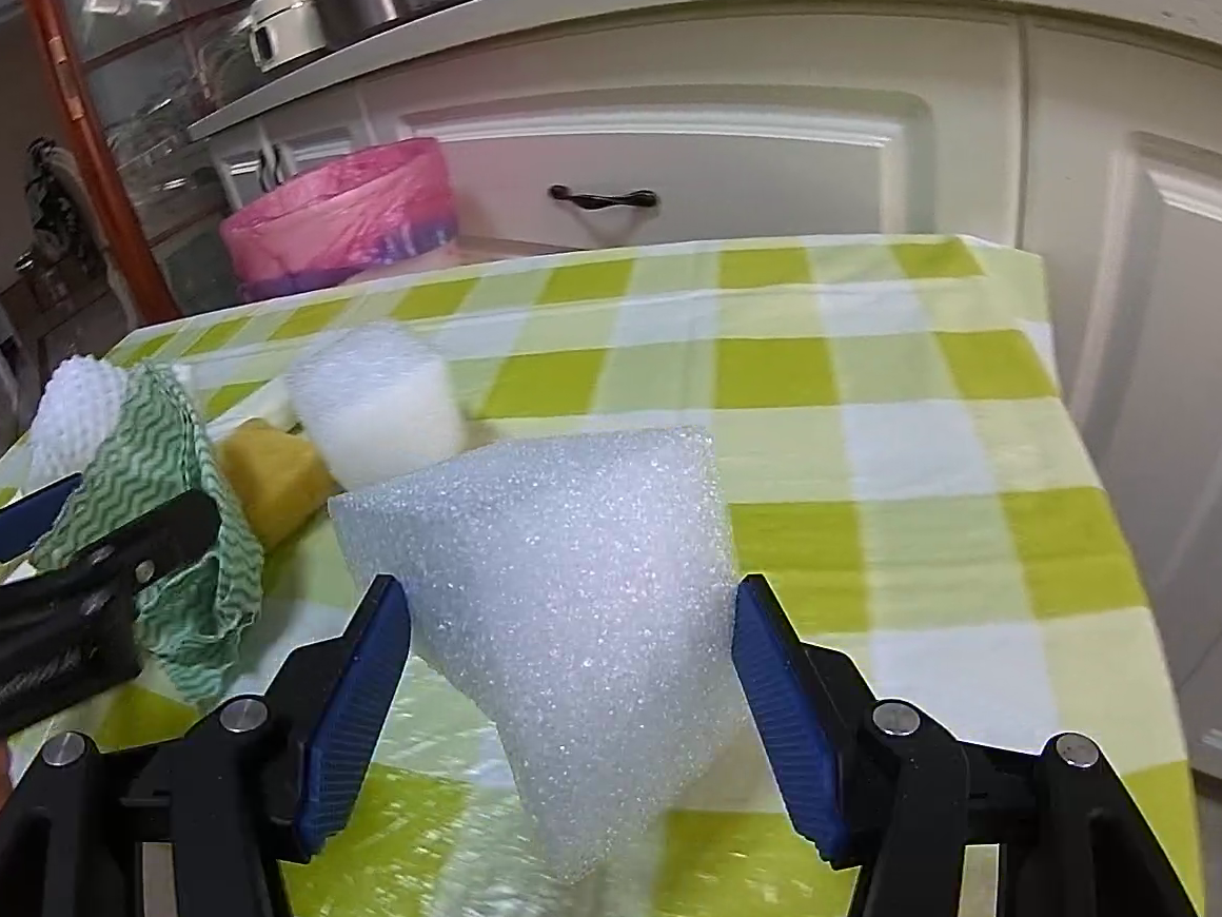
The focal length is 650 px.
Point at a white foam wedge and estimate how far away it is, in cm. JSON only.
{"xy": [574, 608], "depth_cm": 9.7}
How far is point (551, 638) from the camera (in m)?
0.10
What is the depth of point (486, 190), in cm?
68.2
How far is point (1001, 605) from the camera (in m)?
0.17
